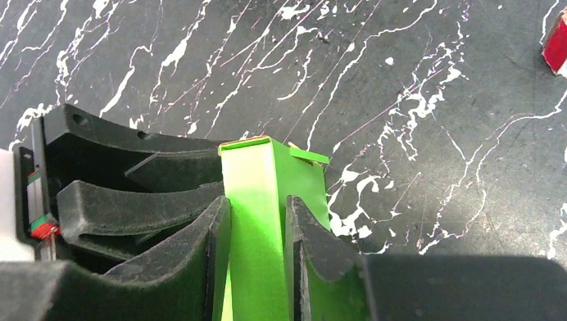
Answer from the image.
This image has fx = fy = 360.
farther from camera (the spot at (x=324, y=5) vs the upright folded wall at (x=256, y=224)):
the spot at (x=324, y=5)
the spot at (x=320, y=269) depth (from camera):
7.1 cm
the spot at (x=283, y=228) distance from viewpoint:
14.4 cm
